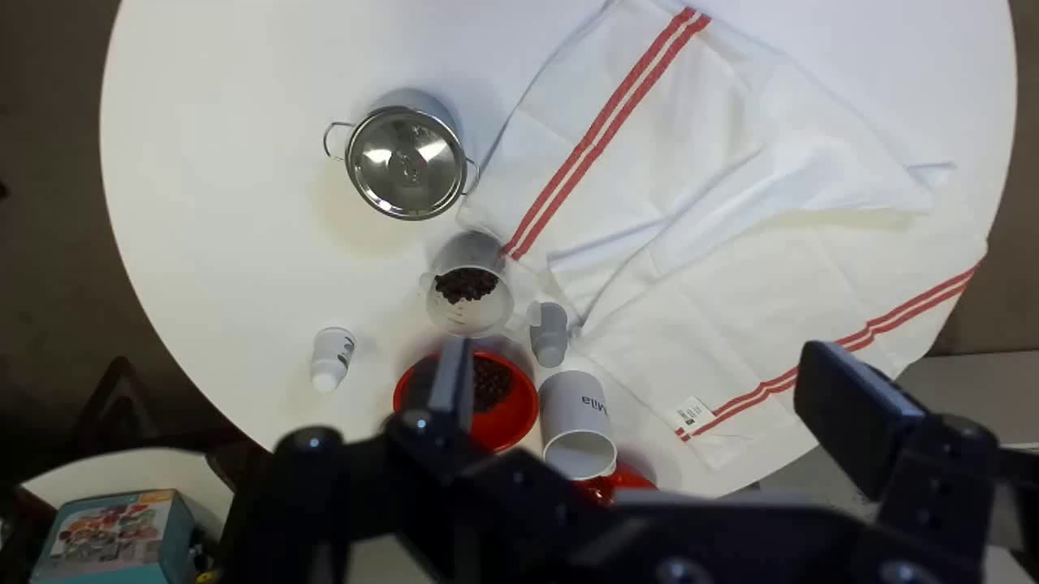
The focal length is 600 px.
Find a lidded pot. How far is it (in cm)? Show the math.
Position in the image: (406, 167)
Opposite edges: (375, 106), (432, 218)
Span in the image = √((432 − 375)² + (218 − 106)²) = 126 px
Real span ≈ 10.4 cm
Distance = focal length × real span / span in the image = 600 × 10.4 / 126 = 49.5 cm
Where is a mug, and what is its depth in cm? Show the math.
Position in the image: (574, 405)
Opposite edges: (541, 433), (609, 419)
Span in the image = √((609 − 541)² + (433 − 419)²) = 69 px
Real span ≈ 7.9 cm
Distance = focal length × real span / span in the image = 600 × 7.9 / 69 = 68.7 cm
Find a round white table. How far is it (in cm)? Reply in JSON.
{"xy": [218, 162], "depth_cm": 56.9}
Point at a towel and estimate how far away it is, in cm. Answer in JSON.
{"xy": [722, 300], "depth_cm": 67.3}
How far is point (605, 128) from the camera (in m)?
0.559
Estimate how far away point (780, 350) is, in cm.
71.8
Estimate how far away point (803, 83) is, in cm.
54.4
